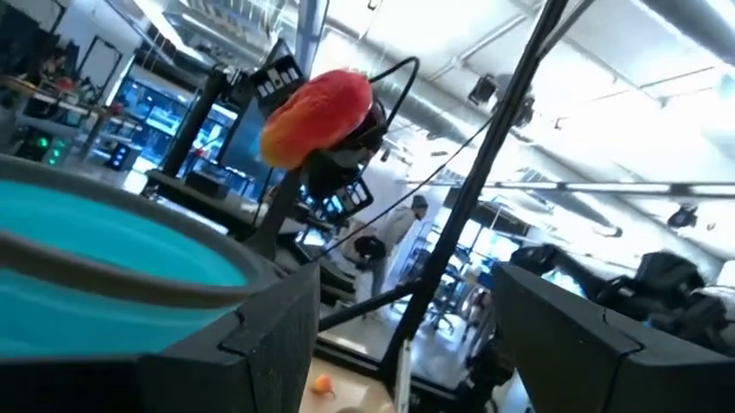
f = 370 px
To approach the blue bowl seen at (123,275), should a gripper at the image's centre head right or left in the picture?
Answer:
left
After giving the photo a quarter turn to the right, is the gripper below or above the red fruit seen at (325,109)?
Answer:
below
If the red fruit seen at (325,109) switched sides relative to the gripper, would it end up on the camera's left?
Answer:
no
